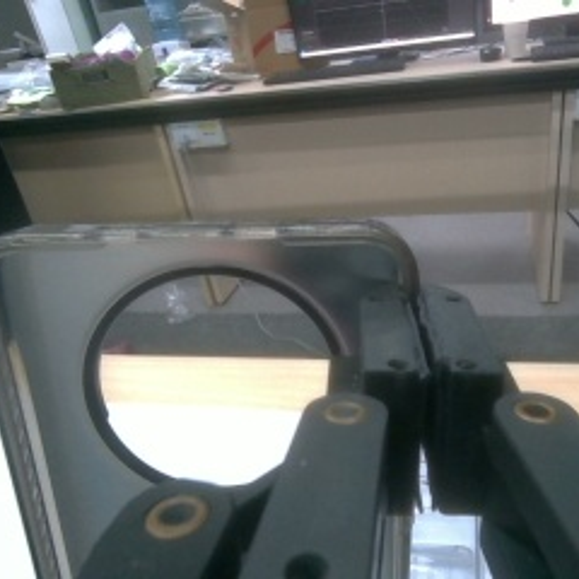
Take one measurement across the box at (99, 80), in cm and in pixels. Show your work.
Real size ≈ 31.4 cm
Endpoints: (55, 85), (155, 74)
Apparent size = √((155 - 55)² + (85 - 74)²) = 101 px
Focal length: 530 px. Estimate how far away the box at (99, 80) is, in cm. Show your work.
Depth = focal length × real size / apparent size = 530 × 31.4 / 101 = 164.8 cm
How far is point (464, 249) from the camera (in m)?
2.181
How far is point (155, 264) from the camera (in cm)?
12.8
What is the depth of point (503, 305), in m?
1.770
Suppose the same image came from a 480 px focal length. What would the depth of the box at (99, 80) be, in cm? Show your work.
Depth = focal length × real size / apparent size = 480 × 31.4 / 101 = 149.2 cm
